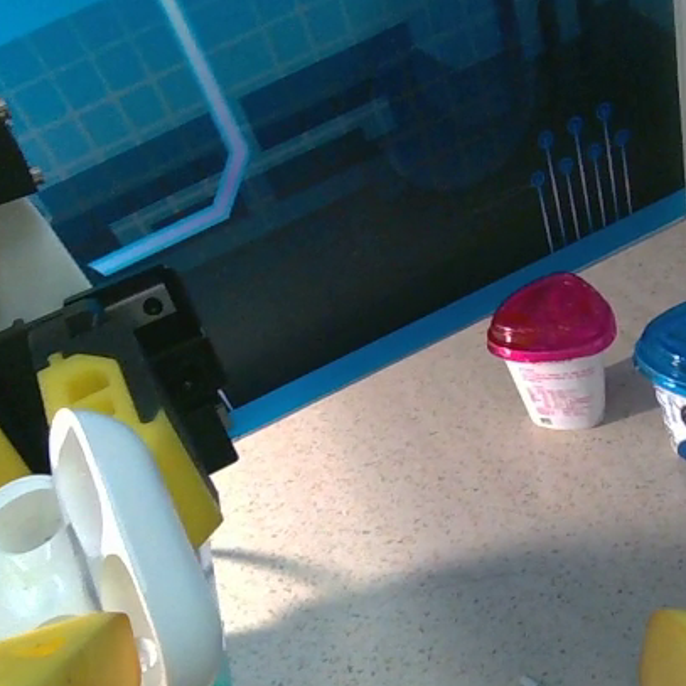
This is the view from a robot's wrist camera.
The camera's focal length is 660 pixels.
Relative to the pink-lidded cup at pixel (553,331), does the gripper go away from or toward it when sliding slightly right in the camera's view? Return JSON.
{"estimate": "toward"}
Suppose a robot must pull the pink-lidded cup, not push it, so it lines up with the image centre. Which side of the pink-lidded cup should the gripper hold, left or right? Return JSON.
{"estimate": "left"}
